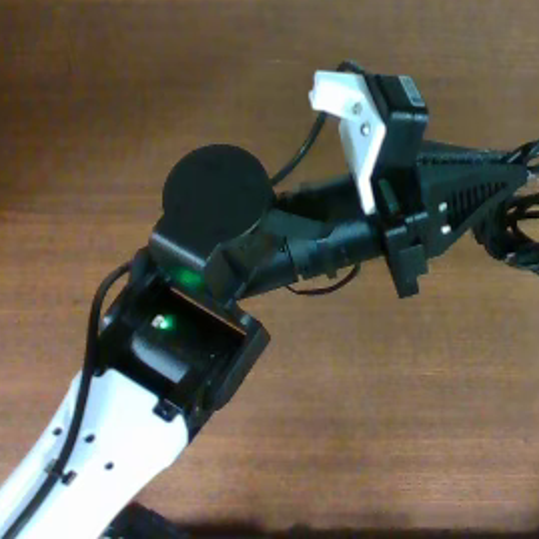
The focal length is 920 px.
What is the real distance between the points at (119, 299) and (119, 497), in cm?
11.3
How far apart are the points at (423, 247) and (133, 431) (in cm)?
20.1
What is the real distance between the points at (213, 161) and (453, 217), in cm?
17.0
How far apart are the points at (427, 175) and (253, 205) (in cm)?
11.7
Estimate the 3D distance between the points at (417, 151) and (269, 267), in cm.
11.4
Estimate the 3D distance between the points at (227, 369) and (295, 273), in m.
0.069
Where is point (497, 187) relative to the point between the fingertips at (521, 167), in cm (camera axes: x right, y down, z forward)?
-1.6, 1.3, -0.4
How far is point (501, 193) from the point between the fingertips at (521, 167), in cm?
2.1
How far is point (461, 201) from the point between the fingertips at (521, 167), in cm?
4.5
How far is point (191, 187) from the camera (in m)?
0.478
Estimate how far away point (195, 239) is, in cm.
46.7
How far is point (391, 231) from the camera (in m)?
0.518
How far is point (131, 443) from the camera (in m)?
0.482
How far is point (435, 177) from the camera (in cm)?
54.3
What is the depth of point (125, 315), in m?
0.523
